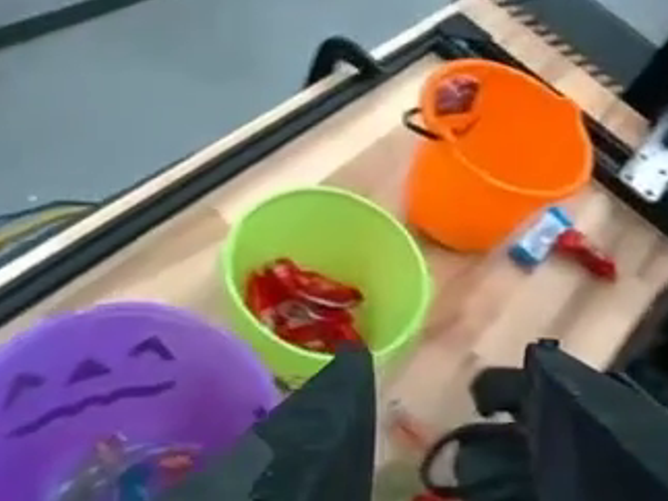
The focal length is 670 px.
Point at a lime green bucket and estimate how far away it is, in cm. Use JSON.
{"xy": [317, 226], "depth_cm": 53.5}
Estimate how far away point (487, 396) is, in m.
0.489
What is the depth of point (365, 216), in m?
0.523
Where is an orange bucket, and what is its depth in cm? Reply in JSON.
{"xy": [482, 183], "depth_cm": 56.0}
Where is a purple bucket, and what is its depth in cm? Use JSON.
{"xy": [125, 369], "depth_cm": 42.9}
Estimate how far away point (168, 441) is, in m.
0.463
